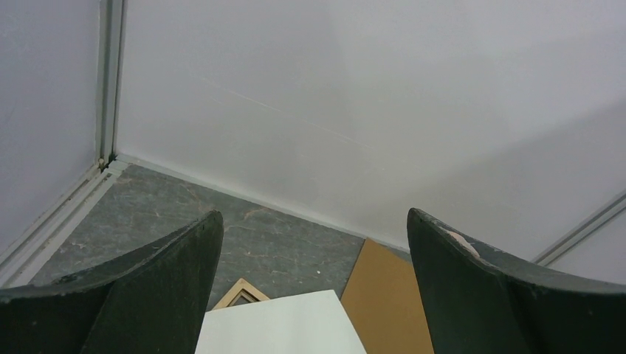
**Question:** Can you tell how far the spot at <57, 214> is from the camera?
**Answer:** 0.568 meters.

**Question:** The spot at <339, 71> and the spot at <244, 251>: distance?
**Answer:** 0.411 meters.

**Question:** Work out how far the spot at <182, 95> is from the camera's viewpoint.
**Answer:** 0.656 meters.

**Question:** More than 0.05 meters between the camera and the spot at <89, 337>?
**Answer:** Yes.

**Question:** How far away does the spot at <244, 251> sit from the point where this was shot?
**Answer:** 0.656 meters.

**Question:** How far apart are the spot at <414, 40> and the spot at <182, 95> in real space, point to point?
**Answer:** 0.472 meters.

**Question:** Would you say the spot at <371, 321> lies more than 1 meter from where the camera is?
**Answer:** No.

**Question:** What's the distance to the spot at <414, 40> from the camera position?
**Answer:** 0.594 meters.

